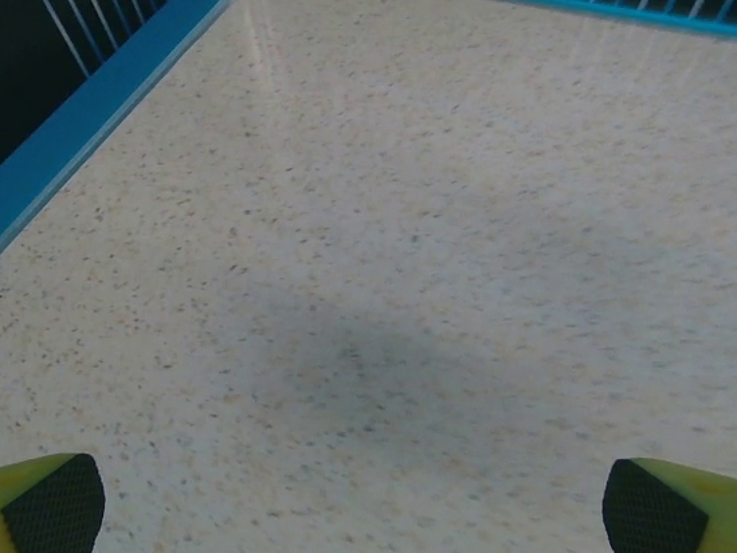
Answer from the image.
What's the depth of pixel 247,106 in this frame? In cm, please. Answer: 36.3cm.
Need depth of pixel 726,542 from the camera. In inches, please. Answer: 2.6in.
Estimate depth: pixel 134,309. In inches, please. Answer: 10.8in.
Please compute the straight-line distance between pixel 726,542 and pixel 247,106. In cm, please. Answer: 35.8cm.
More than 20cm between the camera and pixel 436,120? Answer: Yes.
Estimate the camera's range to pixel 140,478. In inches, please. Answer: 8.9in.
